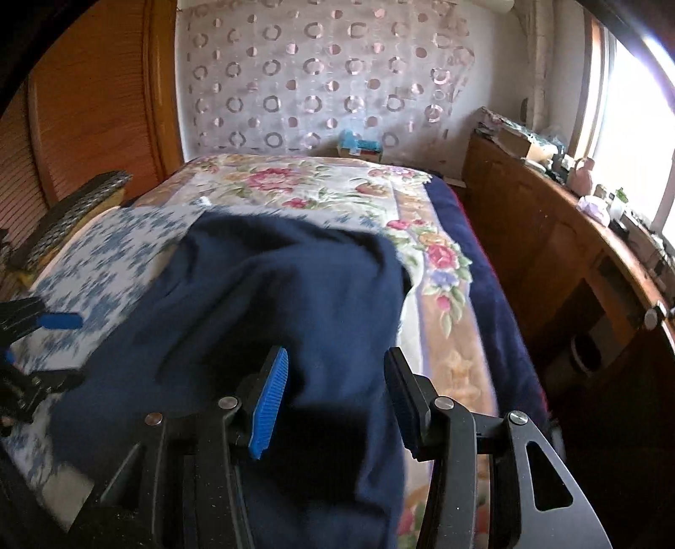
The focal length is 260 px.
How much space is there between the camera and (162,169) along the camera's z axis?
1079mm

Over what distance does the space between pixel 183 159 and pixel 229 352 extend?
2.451 m

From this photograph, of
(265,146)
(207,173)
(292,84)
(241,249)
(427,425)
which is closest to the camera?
(427,425)

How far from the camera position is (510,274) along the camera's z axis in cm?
122.2

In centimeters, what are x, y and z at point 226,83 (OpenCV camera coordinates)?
(-83.3, -155.9, 141.6)

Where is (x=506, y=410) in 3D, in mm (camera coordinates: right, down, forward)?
(324, 229, 397)

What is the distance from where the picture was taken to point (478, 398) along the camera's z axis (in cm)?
42.3

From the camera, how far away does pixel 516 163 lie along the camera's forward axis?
3.679 feet

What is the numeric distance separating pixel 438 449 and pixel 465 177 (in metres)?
2.138

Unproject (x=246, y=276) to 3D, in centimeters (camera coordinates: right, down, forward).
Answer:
(-6.6, -1.0, 18.7)

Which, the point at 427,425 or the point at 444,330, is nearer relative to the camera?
the point at 427,425

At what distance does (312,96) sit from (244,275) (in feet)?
6.300

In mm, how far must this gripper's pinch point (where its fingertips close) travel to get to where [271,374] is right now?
44

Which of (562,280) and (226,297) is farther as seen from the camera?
(562,280)

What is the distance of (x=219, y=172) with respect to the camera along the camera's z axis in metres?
1.102

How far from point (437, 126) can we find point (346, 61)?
809mm

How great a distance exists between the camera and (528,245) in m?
1.077

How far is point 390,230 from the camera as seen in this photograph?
2.665 feet

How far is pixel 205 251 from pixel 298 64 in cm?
190.3

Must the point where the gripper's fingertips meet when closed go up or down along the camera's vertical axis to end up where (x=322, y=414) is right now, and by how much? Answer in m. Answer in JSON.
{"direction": "down", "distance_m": 0.032}

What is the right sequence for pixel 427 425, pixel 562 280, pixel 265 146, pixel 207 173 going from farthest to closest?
pixel 265 146, pixel 207 173, pixel 562 280, pixel 427 425

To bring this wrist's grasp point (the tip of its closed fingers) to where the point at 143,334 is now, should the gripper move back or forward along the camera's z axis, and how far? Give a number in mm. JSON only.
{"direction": "forward", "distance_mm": 28}

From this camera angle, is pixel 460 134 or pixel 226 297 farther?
pixel 460 134

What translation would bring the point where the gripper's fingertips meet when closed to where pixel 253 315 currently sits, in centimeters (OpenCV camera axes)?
(-5.6, -2.0, 3.9)

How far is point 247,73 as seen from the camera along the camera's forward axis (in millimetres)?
1372

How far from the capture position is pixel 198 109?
5.094 ft

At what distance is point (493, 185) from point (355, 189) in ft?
3.329
